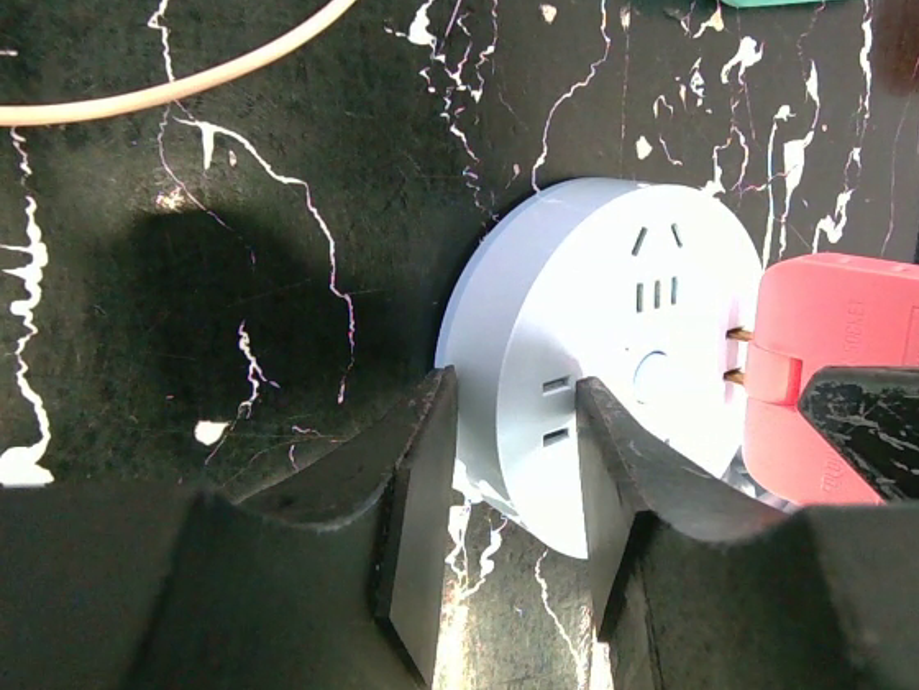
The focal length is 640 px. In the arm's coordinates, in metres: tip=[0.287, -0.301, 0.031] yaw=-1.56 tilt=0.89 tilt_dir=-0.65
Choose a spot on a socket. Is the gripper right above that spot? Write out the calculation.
Socket: pixel (608, 303)
Spot straight below the gripper: (519, 391)
Error right in the picture ≈ 0.021 m
Error up in the picture ≈ 0.020 m
Picture right, in the arm's axes = (cos(yaw), sin(yaw)) = (cos(-1.56), sin(-1.56)) = (0.011, -1.000)
Picture up, in the arm's axes = (-sin(yaw), cos(yaw)) = (1.000, 0.011)
Move = error right × picture right + error up × picture up = 0.021 × (0.011, -1.000) + 0.020 × (1.000, 0.011) = (0.020, -0.021) m
New position = tip + move = (0.287, -0.301) + (0.020, -0.021) = (0.307, -0.322) m
Distance to move = √(0.020² + (-0.021)²) = 0.029 m
Lined up (within 0.02 m)? 0.029 ≥ 0.02, so no
